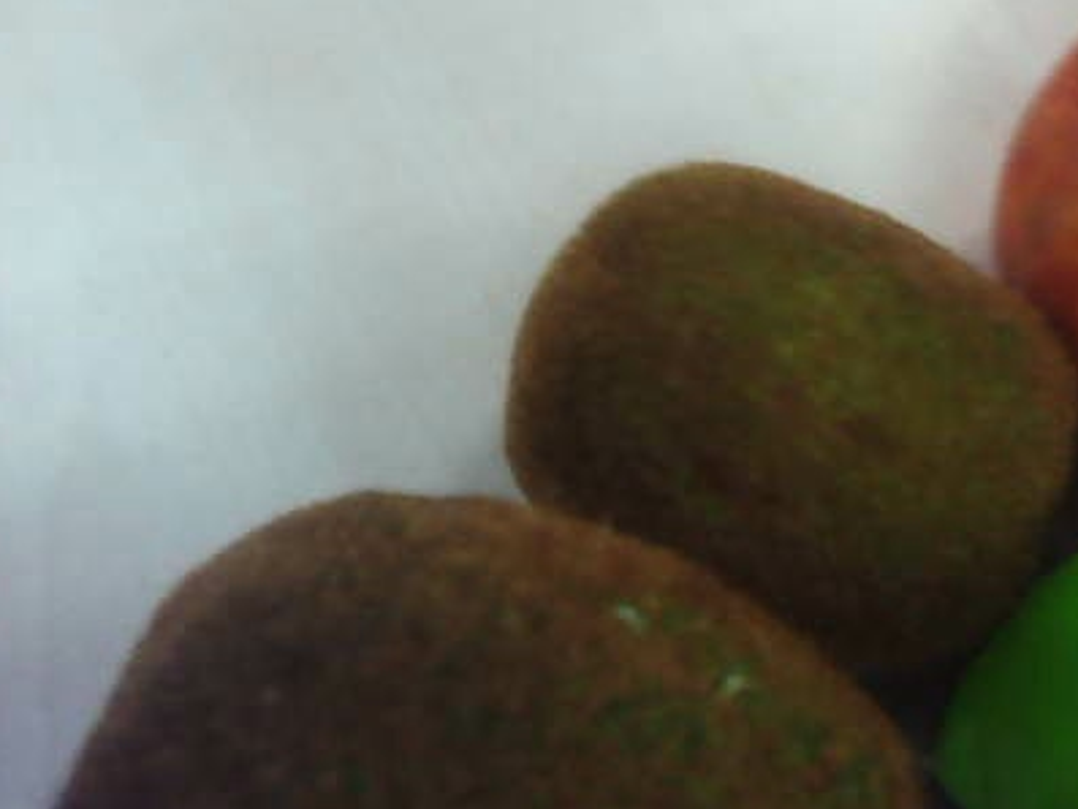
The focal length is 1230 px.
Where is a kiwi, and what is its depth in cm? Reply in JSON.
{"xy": [422, 728], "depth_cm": 8.0}
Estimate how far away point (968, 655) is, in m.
0.15
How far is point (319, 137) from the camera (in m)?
0.19
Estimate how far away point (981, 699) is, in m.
0.14
